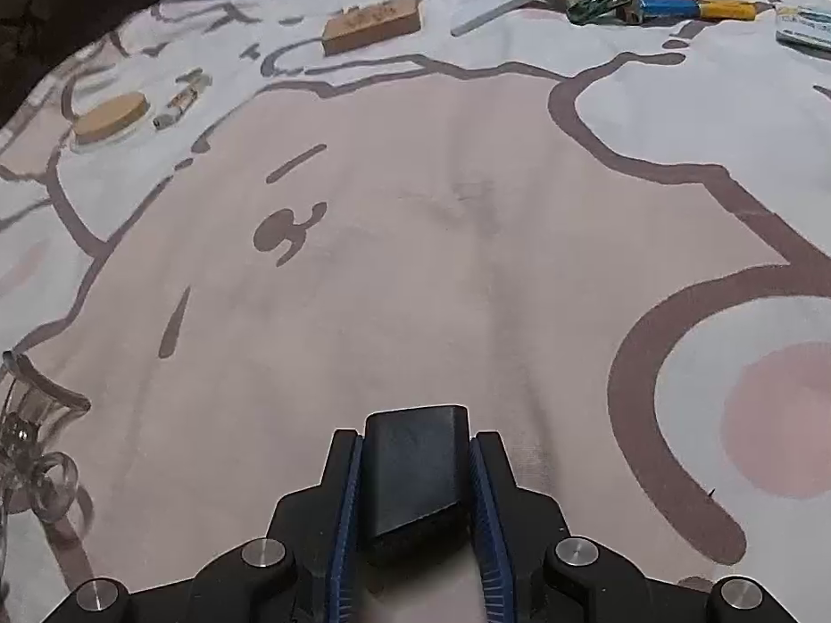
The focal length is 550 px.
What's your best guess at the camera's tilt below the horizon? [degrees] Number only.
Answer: 45
